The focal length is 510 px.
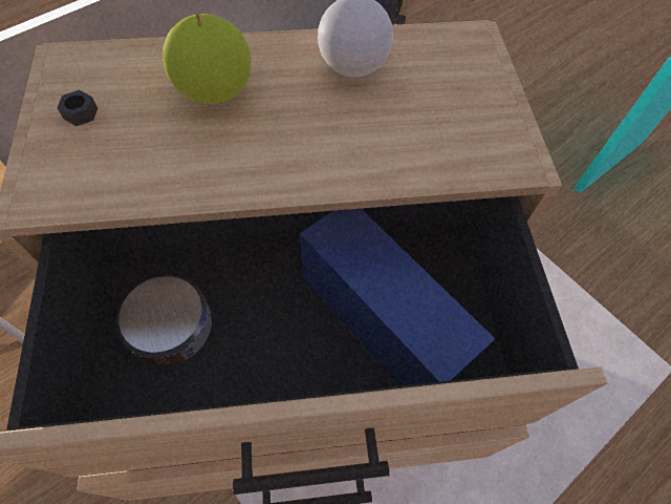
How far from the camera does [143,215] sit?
393mm

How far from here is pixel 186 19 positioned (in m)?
0.409

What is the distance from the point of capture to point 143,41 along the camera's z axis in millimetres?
489

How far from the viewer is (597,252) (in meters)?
2.014

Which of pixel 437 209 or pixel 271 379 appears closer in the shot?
pixel 271 379

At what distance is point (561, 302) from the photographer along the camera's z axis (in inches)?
42.22

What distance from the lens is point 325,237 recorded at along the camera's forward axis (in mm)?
463

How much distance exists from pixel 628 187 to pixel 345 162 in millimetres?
2159

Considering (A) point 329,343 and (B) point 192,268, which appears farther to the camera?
(B) point 192,268

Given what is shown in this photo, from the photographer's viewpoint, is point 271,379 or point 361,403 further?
point 271,379

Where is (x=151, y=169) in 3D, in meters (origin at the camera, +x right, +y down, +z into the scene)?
(-0.150, -0.067, 0.415)

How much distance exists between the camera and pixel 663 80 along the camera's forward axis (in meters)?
1.625

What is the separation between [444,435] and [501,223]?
0.684 ft

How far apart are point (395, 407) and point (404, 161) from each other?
200mm

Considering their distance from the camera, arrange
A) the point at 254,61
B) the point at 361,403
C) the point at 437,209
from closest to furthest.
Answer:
the point at 361,403 < the point at 254,61 < the point at 437,209

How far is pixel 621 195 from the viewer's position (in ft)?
7.065

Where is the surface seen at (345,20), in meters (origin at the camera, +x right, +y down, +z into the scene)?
(0.008, -0.190, 0.418)

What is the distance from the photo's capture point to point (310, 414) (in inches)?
13.21

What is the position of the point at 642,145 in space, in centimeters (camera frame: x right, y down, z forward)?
(138.3, -48.0, 229.5)

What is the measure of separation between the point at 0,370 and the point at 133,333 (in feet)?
5.260

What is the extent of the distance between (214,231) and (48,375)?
19.3 centimetres

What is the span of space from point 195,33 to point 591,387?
0.397 meters

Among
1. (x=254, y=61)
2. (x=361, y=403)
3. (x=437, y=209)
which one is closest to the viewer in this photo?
(x=361, y=403)
